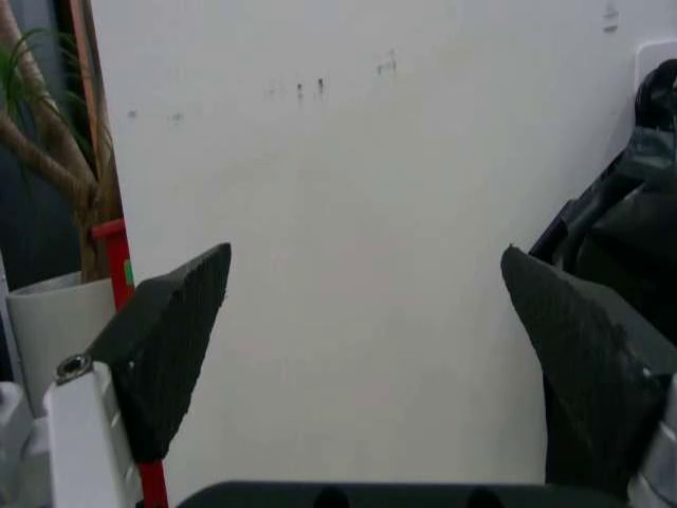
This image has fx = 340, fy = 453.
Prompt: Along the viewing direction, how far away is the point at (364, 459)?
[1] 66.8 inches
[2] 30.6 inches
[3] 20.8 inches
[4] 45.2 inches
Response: 3

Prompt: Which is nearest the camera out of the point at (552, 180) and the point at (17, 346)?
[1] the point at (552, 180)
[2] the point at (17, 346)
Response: 1

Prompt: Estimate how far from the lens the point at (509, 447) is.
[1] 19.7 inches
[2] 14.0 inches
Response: 1

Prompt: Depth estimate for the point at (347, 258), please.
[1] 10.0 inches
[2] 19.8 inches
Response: 2

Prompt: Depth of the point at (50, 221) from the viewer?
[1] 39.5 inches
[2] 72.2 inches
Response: 1

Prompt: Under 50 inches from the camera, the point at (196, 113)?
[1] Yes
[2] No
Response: 1

